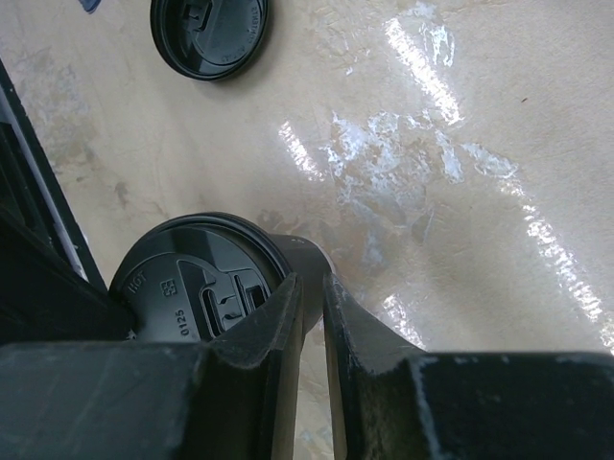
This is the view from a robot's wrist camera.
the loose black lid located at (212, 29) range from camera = 28 cm
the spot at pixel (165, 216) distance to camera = 32 cm
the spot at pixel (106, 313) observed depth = 15 cm
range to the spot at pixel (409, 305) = 24 cm
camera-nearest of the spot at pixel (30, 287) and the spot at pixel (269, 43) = the spot at pixel (30, 287)
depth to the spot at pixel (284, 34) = 27 cm
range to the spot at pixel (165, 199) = 32 cm
